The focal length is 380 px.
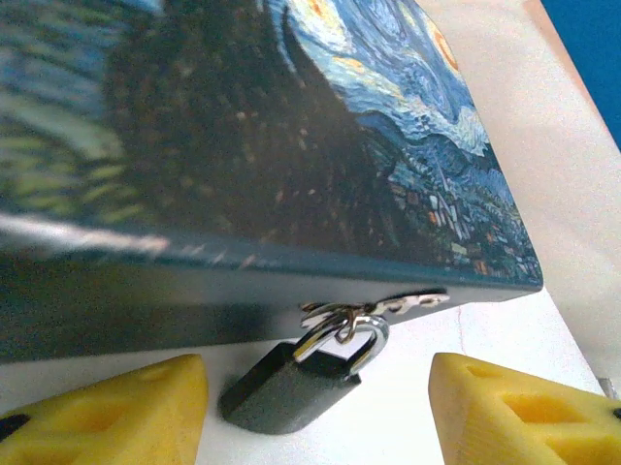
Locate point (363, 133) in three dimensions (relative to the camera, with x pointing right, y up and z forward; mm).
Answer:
(10, 19, 75)

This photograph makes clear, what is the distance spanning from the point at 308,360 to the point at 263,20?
0.081m

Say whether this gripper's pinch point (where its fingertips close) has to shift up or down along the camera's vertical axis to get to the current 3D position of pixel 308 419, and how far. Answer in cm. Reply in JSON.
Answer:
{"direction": "down", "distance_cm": 2.3}

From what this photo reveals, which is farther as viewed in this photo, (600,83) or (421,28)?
(600,83)

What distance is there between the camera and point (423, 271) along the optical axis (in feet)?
0.236

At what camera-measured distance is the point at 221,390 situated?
114 mm

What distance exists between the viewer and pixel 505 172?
0.494 metres

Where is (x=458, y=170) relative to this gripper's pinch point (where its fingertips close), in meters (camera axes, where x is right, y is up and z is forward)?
(0.042, 0.053, 0.018)

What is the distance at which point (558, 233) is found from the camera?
488mm

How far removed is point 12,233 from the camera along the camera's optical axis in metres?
0.028

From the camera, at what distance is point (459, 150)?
4.75 inches

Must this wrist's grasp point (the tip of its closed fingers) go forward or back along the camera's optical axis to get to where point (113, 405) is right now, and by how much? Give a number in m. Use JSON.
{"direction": "back", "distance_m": 0.021}

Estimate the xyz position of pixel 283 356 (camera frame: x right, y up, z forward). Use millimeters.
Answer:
(-7, -33, 100)

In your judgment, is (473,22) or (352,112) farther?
(473,22)

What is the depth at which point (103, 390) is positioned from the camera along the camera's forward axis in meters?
0.073

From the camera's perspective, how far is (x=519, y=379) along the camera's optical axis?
75 millimetres

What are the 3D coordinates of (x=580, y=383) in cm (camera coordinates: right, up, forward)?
(29.2, -16.4, 40.9)

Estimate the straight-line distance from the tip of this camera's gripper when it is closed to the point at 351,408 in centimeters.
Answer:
6.8

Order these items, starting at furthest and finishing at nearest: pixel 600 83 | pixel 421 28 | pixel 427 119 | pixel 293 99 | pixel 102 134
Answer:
pixel 600 83, pixel 421 28, pixel 427 119, pixel 293 99, pixel 102 134

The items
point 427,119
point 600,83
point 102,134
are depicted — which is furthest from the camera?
point 600,83

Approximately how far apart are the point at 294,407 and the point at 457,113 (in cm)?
11.4

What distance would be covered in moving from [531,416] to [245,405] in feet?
0.229

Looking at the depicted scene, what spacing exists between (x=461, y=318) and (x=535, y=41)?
1.209 ft

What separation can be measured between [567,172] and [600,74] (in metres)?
0.112

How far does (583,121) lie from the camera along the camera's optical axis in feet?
1.441

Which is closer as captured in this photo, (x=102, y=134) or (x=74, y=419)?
(x=102, y=134)

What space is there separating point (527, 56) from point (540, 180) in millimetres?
150
